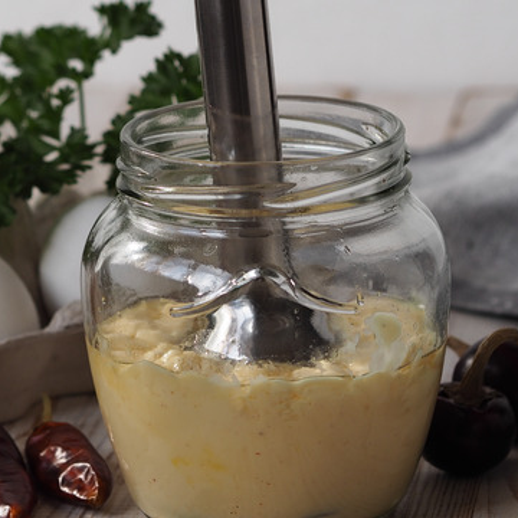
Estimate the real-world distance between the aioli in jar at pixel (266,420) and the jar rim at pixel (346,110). 10.3cm.
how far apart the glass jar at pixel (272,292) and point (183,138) 6.9cm.
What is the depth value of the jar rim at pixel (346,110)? 58.2cm.
